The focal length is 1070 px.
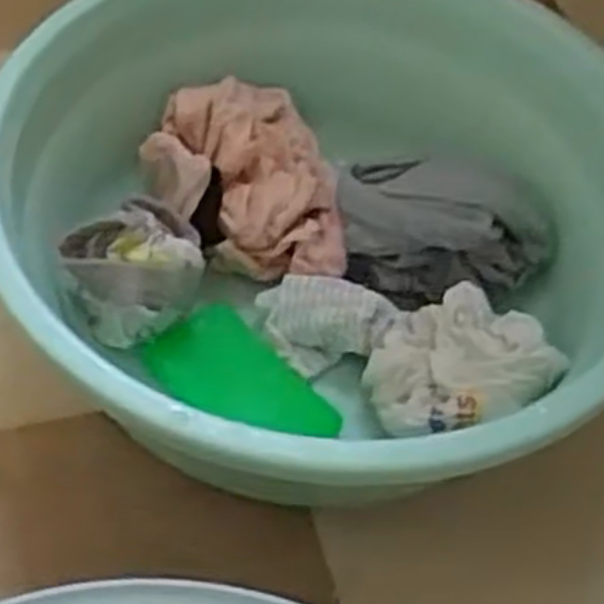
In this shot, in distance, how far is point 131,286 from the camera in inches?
21.19

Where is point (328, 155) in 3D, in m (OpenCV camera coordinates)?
(0.016, -0.090, 0.656)

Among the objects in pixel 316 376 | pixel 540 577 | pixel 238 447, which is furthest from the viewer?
pixel 316 376

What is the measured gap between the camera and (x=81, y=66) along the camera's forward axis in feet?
1.879

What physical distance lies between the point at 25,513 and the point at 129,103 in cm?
23.5

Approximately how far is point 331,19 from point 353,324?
185 mm

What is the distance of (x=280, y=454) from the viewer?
413mm

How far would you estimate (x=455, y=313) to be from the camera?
1.800 feet

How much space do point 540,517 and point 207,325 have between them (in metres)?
0.198

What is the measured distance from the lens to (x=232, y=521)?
0.523 meters

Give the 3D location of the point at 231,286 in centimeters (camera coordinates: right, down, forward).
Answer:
(-4.0, -0.9, 60.7)

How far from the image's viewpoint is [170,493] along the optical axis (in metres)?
0.526

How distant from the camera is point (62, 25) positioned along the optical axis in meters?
0.547

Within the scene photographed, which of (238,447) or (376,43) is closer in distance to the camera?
(238,447)

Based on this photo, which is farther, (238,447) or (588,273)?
(588,273)

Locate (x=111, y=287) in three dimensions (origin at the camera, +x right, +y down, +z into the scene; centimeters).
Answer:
(-9.8, -0.7, 54.4)

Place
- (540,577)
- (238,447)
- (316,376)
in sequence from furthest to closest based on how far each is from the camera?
(316,376), (540,577), (238,447)

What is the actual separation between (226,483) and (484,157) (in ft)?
0.797

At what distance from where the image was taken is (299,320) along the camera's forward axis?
578mm

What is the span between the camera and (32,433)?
534mm

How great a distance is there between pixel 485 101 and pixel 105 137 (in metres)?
0.216

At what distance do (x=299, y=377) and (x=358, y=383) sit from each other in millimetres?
32
